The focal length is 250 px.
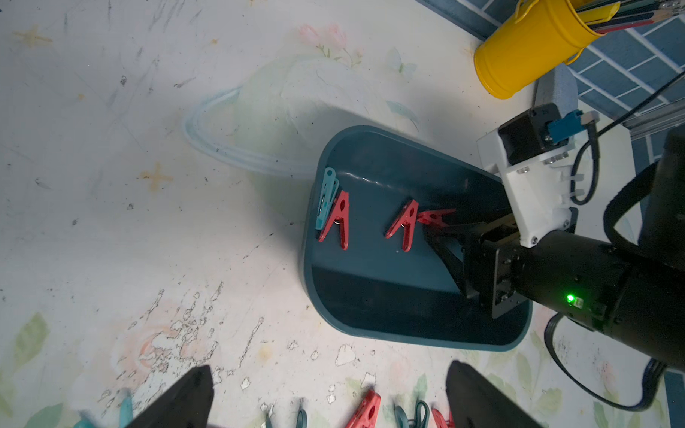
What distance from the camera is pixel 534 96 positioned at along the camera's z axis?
17.96 inches

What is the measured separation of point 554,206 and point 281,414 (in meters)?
0.272

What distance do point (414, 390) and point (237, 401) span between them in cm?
17.9

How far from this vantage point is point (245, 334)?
21.3 centimetres

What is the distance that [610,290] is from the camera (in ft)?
0.502

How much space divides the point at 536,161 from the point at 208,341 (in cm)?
28.2

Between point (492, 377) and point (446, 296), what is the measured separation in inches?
4.46

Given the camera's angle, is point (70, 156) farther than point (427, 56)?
No

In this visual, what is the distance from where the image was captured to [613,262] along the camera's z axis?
160 mm

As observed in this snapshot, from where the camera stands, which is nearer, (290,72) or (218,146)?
(218,146)

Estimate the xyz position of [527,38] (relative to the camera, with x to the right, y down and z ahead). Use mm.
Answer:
(236, -210, 343)

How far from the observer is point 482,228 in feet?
0.725

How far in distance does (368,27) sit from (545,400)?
1.688 feet

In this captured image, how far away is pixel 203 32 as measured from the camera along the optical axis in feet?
0.816

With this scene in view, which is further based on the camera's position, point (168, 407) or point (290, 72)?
point (290, 72)

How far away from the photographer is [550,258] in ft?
0.600

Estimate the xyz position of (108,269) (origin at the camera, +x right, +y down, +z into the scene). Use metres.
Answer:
(-0.181, 0.040, 0.184)

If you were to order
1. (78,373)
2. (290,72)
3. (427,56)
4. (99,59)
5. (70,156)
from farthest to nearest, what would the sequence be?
(427,56)
(290,72)
(99,59)
(70,156)
(78,373)

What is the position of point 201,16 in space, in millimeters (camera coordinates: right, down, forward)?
(-141, -185, 251)

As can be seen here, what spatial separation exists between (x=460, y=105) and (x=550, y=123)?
213mm

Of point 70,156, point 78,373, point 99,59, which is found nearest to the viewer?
point 78,373

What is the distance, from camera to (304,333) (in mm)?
232

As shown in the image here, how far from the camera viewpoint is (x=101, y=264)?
18.3 centimetres
